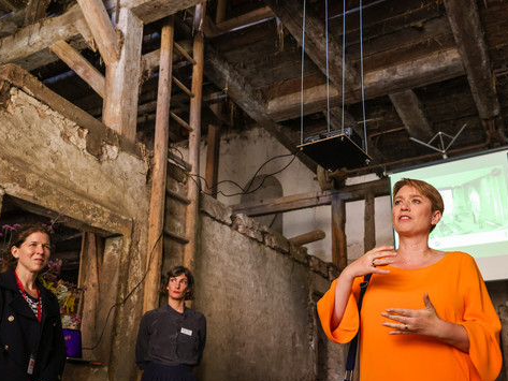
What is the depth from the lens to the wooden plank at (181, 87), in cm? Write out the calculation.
Edges: (172, 77), (193, 96)
Real span across the line of sight: about 30.5 cm
Span in pixels = sqrt((193 - 172)^2 + (96 - 77)^2) = 28 px
Focal length: about 500 px
Distance = focal length * real span / span in pixels = 500 * 30.5 / 28 = 544.6 cm
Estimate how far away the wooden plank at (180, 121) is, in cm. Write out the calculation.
Edges: (170, 113), (192, 130)
Real span across the line of sight: about 29.6 cm
Span in pixels = sqrt((192 - 170)^2 + (130 - 113)^2) = 28 px
Distance = focal length * real span / span in pixels = 500 * 29.6 / 28 = 528.6 cm
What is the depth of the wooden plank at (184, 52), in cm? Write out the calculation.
Edges: (173, 44), (196, 63)
Real span across the line of sight: about 32.3 cm
Span in pixels = sqrt((196 - 173)^2 + (63 - 44)^2) = 30 px
Distance = focal length * real span / span in pixels = 500 * 32.3 / 30 = 538.3 cm
